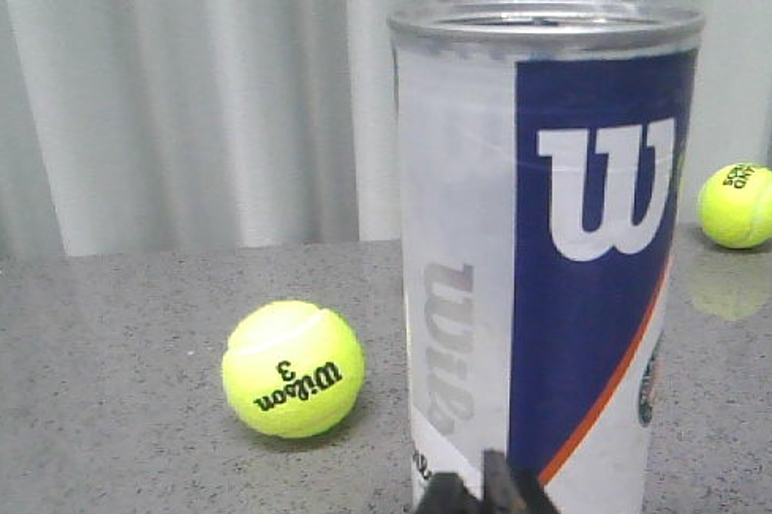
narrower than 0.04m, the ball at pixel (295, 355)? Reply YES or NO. NO
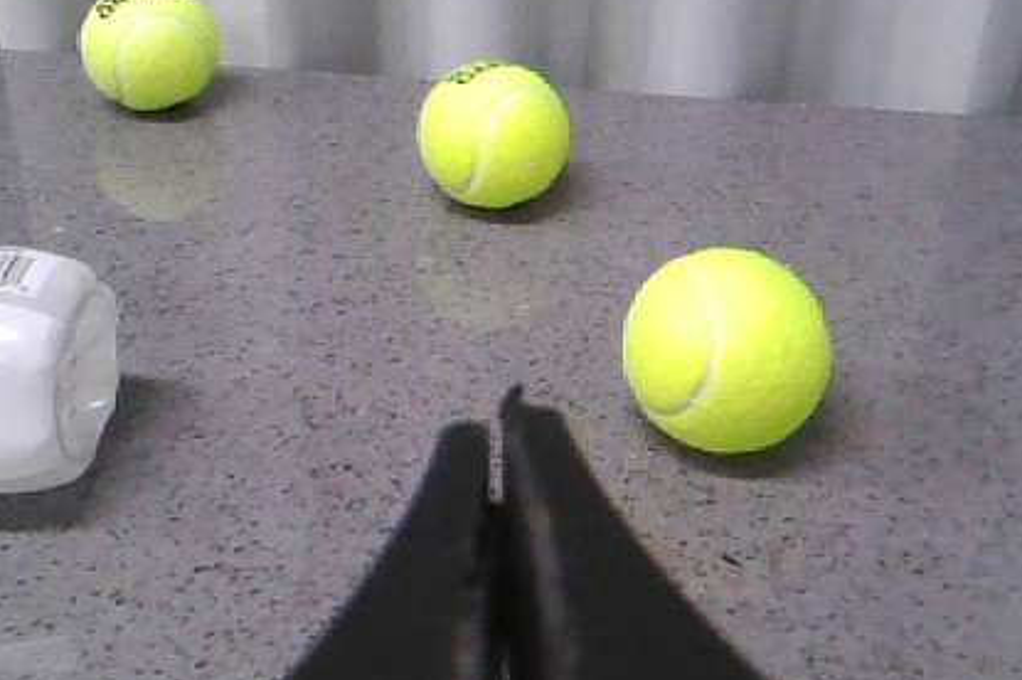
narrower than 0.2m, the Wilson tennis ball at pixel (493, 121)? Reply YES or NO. YES
